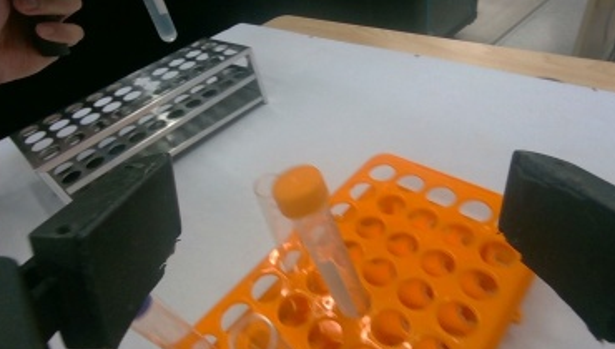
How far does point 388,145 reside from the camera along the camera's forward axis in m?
0.351

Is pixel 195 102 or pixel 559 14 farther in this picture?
pixel 559 14

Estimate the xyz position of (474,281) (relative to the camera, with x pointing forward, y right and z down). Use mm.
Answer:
(184, 86, 55)

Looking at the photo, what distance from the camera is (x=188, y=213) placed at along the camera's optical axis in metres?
0.336

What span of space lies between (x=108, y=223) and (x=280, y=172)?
28.7cm

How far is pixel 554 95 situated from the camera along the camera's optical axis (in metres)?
0.356

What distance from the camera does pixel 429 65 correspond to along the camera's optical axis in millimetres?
450

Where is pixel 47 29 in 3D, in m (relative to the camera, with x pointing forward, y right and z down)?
(0.328, -0.235, -0.132)

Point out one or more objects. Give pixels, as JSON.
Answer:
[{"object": "tilted orange-capped clear tube", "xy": [319, 243]}]

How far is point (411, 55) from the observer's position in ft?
1.572

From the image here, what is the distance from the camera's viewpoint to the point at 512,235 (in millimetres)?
87

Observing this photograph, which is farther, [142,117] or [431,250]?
[142,117]

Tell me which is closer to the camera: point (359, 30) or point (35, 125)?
point (35, 125)

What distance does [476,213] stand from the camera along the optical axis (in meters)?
0.230

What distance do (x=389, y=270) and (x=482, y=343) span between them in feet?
0.183

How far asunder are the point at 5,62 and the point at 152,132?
137 millimetres

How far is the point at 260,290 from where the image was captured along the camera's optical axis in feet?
0.702

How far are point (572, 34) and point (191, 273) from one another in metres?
2.238
